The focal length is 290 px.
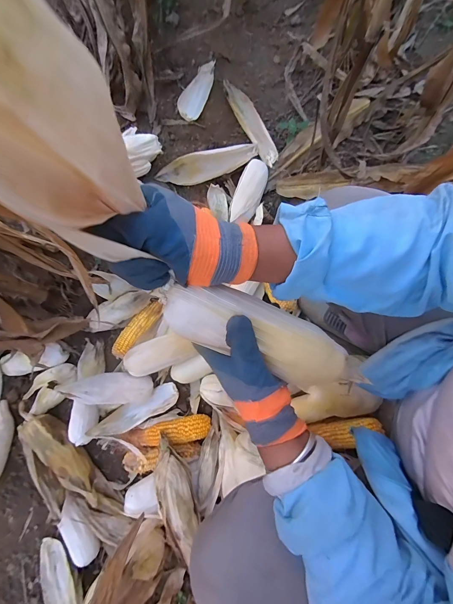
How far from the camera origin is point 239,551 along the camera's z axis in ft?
0.968

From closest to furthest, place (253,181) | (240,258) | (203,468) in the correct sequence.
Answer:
(240,258), (203,468), (253,181)

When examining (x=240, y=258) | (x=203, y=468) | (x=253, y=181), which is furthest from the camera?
(x=253, y=181)

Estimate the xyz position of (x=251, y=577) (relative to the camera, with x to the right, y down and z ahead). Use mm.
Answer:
(24, 261, 284)

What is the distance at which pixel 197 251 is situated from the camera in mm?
225

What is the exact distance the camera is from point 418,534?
29.3 cm

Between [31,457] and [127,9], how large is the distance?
0.967 metres

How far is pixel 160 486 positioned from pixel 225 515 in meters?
0.316

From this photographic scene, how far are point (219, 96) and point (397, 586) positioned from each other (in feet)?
3.272

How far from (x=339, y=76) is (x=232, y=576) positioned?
1.054m

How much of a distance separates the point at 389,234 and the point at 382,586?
0.300 meters

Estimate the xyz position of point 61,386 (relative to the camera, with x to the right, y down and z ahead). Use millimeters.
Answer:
(-349, 176, 610)

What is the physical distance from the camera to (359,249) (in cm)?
26.0

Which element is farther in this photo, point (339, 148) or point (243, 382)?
point (339, 148)

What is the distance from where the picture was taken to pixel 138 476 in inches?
26.75

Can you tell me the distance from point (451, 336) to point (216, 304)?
283 mm

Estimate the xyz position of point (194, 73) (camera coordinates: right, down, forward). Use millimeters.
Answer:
(-90, -635, 795)

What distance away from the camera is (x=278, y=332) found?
0.292 metres

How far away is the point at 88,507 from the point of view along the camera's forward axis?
0.611 meters

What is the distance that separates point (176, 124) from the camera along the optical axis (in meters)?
0.766

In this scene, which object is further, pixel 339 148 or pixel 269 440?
pixel 339 148

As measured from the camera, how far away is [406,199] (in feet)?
0.920

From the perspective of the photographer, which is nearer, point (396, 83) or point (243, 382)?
point (243, 382)
